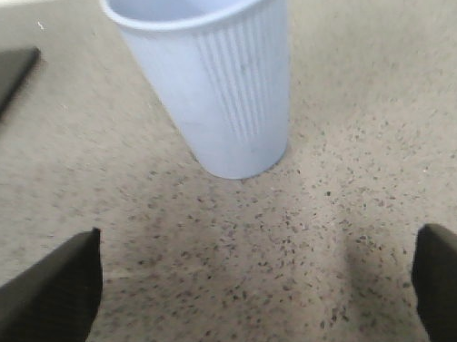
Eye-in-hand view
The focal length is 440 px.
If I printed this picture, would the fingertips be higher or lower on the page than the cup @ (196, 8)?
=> The fingertips are lower in the picture.
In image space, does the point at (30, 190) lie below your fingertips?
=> No.
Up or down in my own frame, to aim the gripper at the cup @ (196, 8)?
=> The gripper should go up.
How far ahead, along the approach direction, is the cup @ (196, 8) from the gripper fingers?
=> The cup @ (196, 8) is 14.5 centimetres ahead.
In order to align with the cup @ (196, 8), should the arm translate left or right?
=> Hmm, left.
